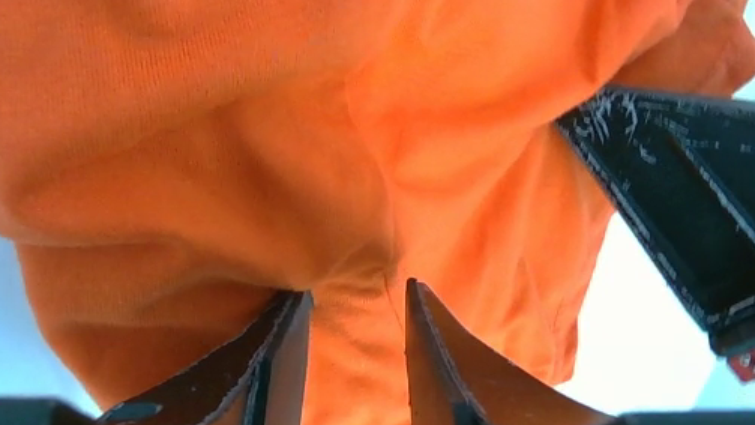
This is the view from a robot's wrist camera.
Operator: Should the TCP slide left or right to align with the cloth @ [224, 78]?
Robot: For the cloth @ [224, 78], it's left.
